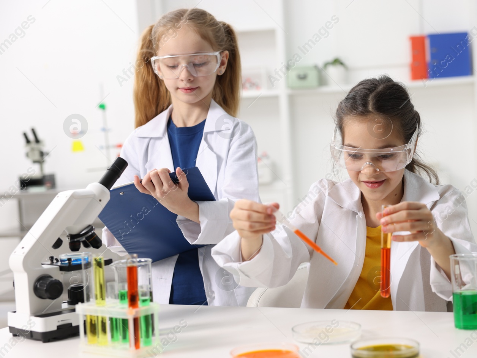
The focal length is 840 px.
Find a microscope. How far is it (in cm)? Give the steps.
Pixel: (55, 270)
Opposite edges: (26, 336), (117, 157)
Span in the image = sqrt((117 - 26)^2 + (336 - 157)^2) = 201 px
Real span: about 35.5 cm
Depth = focal length * real span / span in the image = 840 * 35.5 / 201 = 148.4 cm
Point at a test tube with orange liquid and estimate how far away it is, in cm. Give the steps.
Pixel: (133, 295)
Opposite edges: (131, 255), (136, 347)
Span in the image = sqrt((136 - 131)^2 + (347 - 255)^2) = 92 px
Real span: about 15.2 cm
Depth = focal length * real span / span in the image = 840 * 15.2 / 92 = 138.8 cm
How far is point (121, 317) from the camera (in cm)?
136.1
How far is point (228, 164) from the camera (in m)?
1.88
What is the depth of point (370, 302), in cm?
172.9
